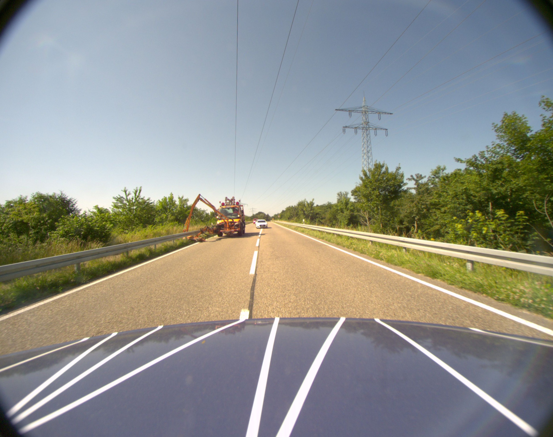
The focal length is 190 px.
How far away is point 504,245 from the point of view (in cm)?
636

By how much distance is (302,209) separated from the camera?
47.9m

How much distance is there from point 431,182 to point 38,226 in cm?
3153

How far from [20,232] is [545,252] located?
3207 cm

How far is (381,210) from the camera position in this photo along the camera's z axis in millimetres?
20074

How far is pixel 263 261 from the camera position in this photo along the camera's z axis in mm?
7615

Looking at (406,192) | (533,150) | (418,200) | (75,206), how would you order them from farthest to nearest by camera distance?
(75,206) → (406,192) → (418,200) → (533,150)

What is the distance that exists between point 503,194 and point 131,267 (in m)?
15.3

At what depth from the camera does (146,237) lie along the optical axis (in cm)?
1517

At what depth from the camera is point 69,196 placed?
28.4m

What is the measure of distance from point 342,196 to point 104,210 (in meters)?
30.0

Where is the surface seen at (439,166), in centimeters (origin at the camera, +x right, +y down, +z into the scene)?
(1374, -462, 1645)

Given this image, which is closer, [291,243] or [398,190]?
[291,243]

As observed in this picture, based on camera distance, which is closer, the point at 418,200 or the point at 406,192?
the point at 418,200

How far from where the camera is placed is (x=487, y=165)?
33.9 feet

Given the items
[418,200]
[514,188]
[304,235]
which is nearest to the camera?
[514,188]

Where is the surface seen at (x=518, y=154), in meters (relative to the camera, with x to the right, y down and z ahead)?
(10.34, -2.84, 8.34)

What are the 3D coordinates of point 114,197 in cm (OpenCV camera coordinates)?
(-1635, -231, 1952)

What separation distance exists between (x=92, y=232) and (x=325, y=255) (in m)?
12.2

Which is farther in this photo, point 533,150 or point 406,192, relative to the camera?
point 406,192

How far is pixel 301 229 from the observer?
2071 cm

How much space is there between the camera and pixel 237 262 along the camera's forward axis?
299 inches

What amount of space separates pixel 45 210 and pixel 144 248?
15.6m
